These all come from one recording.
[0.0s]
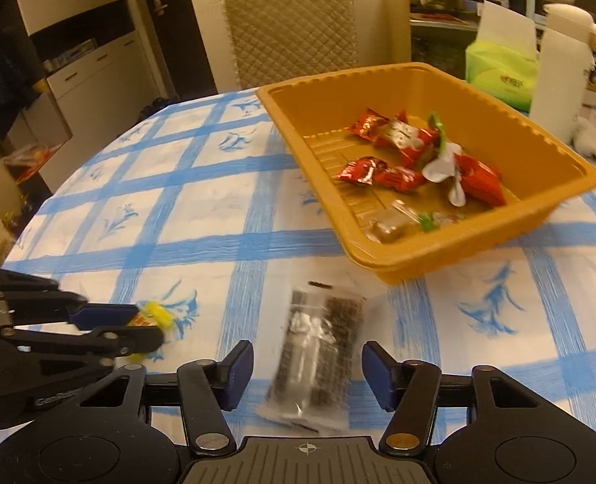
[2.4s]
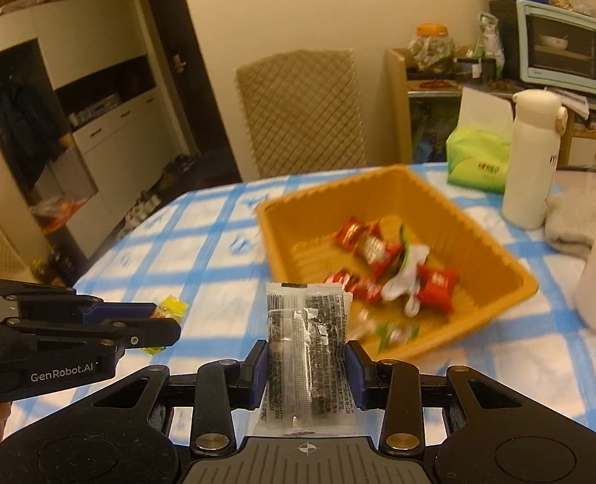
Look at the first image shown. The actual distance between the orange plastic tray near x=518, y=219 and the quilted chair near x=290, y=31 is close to 1.072 meters.
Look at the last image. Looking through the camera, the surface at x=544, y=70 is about 0.735 meters away.
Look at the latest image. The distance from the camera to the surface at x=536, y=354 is 0.237 meters.
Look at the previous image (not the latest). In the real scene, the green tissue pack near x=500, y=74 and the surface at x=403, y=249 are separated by 0.407 meters, point to point.
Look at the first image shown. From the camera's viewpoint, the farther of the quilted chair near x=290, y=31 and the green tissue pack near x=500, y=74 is the quilted chair.
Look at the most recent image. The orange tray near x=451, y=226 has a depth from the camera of 0.338 meters.
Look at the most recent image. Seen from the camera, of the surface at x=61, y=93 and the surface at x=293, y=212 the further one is the surface at x=61, y=93.
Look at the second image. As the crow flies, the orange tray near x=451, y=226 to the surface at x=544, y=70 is 0.947 meters.
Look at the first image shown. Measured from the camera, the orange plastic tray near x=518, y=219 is 0.152 meters away.
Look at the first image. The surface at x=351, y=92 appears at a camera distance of 0.349 meters.
